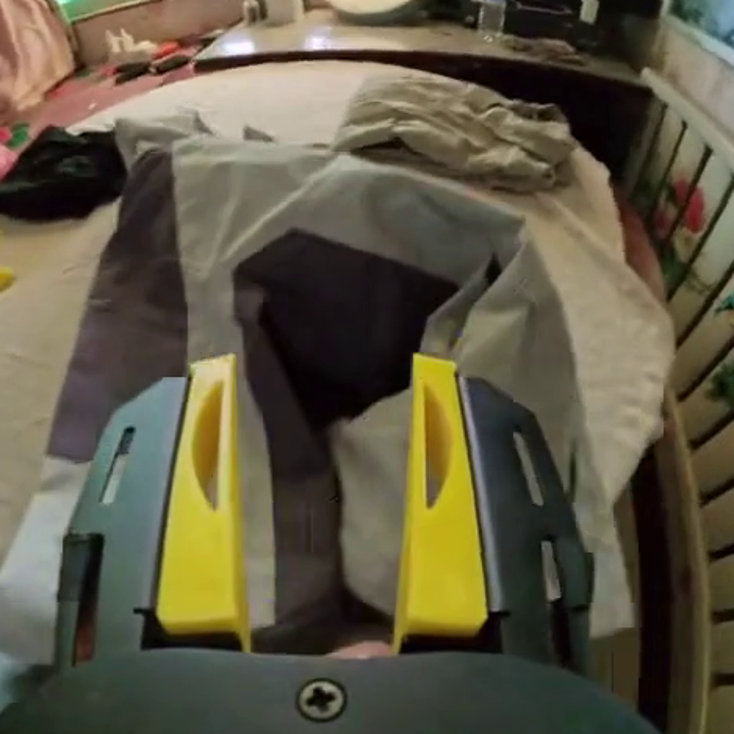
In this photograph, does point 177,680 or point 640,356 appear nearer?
point 177,680

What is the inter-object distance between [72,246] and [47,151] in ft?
1.229

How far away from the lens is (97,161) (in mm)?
668

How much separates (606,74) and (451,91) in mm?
699

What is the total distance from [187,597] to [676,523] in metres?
1.313

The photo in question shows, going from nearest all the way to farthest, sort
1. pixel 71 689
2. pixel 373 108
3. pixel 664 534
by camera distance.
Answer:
pixel 71 689, pixel 373 108, pixel 664 534

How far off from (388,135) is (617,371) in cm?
49.3

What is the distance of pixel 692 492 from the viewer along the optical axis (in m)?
0.879

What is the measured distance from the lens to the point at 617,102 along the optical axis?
1.086 m

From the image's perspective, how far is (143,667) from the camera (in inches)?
1.74

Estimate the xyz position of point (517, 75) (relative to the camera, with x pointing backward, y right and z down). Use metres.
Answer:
(-1.060, 0.450, -0.821)

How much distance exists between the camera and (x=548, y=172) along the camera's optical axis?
2.115 ft

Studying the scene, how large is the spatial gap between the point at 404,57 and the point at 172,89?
654 mm

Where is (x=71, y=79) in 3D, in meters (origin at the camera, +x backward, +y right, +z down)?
(-1.485, -1.357, -1.372)

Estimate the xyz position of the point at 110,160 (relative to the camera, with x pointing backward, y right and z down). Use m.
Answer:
(-0.675, -0.474, -0.391)

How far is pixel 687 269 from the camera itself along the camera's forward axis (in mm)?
975

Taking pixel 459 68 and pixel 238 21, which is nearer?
pixel 459 68

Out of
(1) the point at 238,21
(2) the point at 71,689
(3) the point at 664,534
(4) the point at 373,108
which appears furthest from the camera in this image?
(1) the point at 238,21

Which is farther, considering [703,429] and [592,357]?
[703,429]

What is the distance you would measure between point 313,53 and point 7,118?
1407 mm

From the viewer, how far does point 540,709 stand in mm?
44

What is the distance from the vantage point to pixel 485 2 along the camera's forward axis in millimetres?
1028

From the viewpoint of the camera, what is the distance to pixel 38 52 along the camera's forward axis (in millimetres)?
1288
